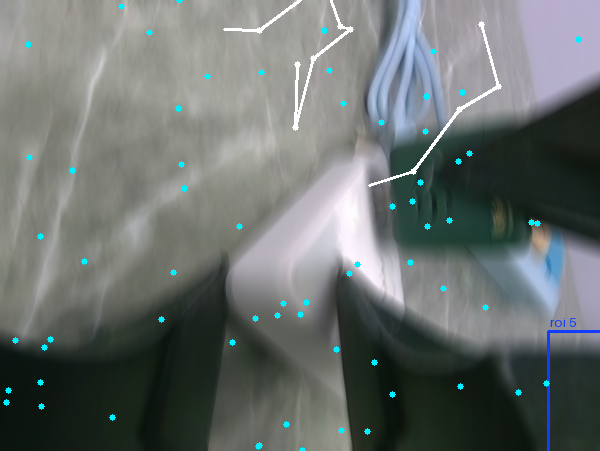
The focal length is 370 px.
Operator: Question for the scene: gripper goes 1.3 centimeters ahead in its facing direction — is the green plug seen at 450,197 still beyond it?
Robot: yes
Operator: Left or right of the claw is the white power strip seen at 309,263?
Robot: right
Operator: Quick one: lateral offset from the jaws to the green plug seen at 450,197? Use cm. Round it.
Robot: 7 centimeters right
